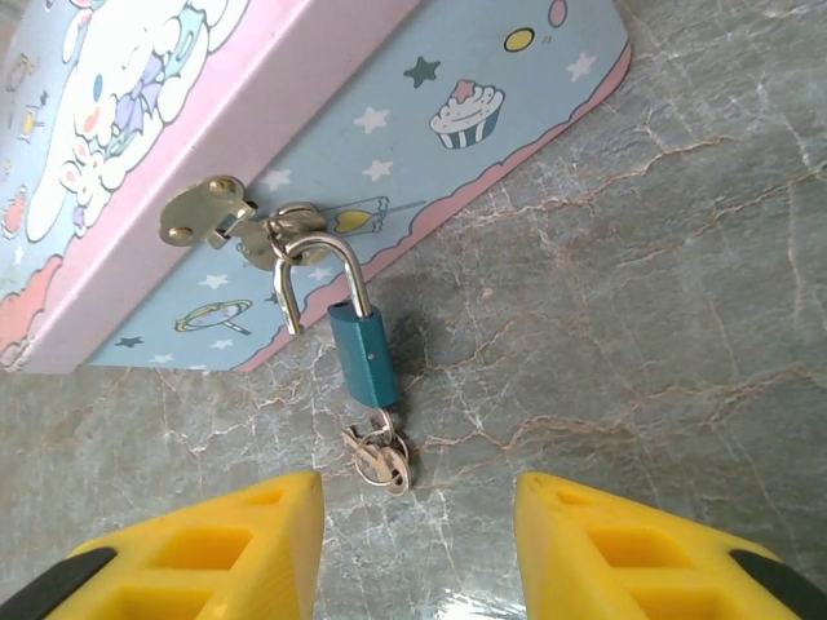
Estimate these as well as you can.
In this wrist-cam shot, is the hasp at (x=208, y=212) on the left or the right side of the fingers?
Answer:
left
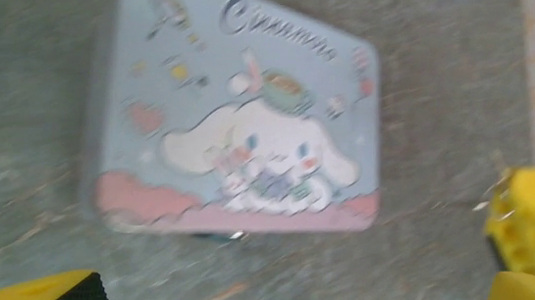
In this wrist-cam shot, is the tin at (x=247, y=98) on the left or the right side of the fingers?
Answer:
left
